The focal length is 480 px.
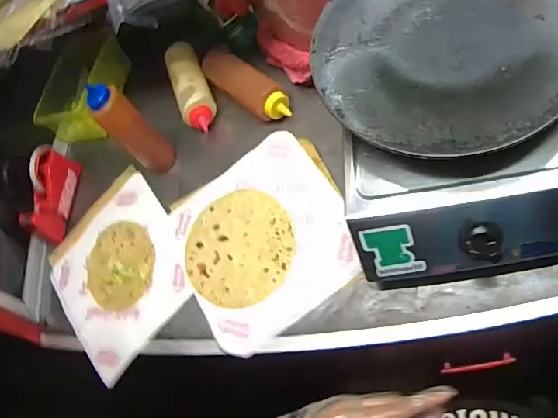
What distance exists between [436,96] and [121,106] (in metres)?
0.450

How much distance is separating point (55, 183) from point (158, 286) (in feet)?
0.969

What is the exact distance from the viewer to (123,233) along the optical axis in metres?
0.771

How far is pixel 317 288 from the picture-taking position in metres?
0.608

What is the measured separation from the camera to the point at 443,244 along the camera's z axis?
49.6 cm

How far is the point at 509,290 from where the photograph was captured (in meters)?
0.510

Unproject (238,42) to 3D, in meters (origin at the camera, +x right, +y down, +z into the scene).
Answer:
(-0.081, -0.279, 0.793)

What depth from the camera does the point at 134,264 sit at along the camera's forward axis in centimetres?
72.8

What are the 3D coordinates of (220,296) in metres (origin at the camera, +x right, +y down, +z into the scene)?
(-0.084, 0.120, 0.651)

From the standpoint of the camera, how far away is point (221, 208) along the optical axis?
0.706 metres

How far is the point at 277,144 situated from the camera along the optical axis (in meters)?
0.703

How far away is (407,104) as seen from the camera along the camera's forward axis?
485 millimetres

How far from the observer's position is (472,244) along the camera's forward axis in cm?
47.4

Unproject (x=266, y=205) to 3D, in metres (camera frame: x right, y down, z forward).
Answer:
(-0.018, -0.004, 0.684)
